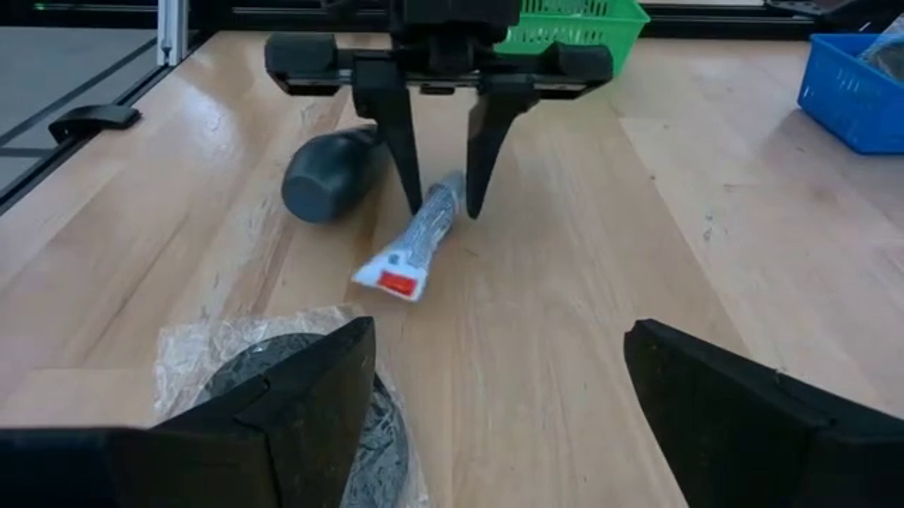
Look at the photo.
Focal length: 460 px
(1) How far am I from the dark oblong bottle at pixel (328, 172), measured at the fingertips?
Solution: 168 mm.
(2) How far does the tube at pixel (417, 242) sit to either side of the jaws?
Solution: 29 mm left.
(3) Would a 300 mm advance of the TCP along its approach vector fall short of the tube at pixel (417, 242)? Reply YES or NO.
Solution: NO.
